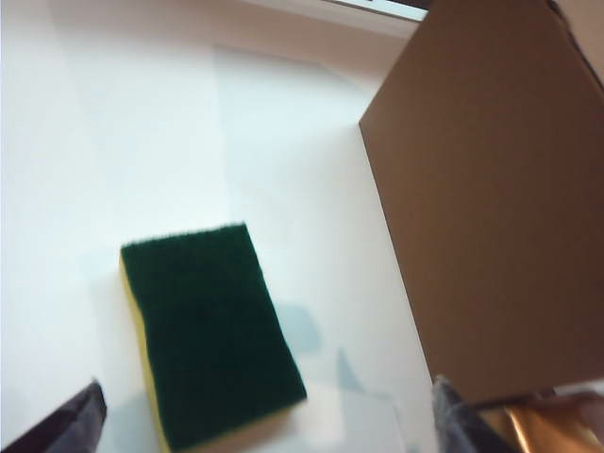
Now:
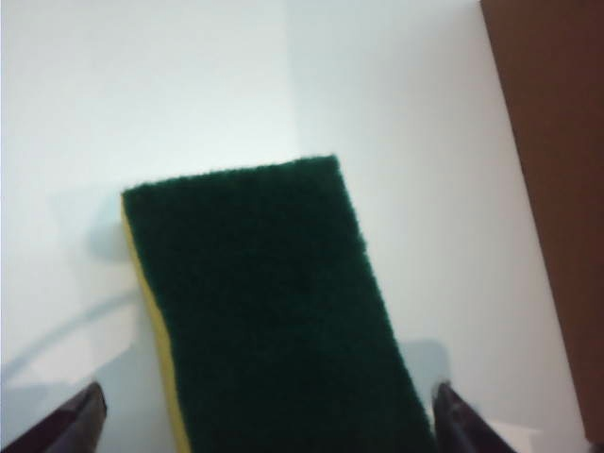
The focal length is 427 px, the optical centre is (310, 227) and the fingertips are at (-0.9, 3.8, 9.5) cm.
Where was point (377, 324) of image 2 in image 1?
[268, 317]
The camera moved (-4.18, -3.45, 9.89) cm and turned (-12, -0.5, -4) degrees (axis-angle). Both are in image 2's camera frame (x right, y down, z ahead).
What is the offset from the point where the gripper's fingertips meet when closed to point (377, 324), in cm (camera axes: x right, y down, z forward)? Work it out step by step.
Same point in image 1: (268, 317)
Lens distortion: small
Without the rotation = (268, 317) rotated by (12, 0.5, 4) degrees = (270, 223)
Disparity in x = 270 - 377 = -107 px
Pixels from centre = 270 - 310 = -40 px
Depth = (focal length × move right - pixels from centre × move ahead) / disparity = (427 × (-4.18) - (-40) × 9.89) / (-107) = (-1784.86 - (-395.6)) / (-107) = -1389.26 / (-107) = 13.0 cm
Right of the camera = (x - centre x) × depth / focal length = (377 - 310) × 13.0 / 427 = 2.0 cm
Down from the camera = (y - centre y) × depth / focal length = (324 - 227) × 13.0 / 427 = 3.0 cm
Offset = (right, down, depth) - fingertips = (2.0, 3.0, 13.0) - (-0.9, 3.8, 9.5) = (2.9, -0.8, 3.5) cm
If I closed now, would that point be between the fingertips? no
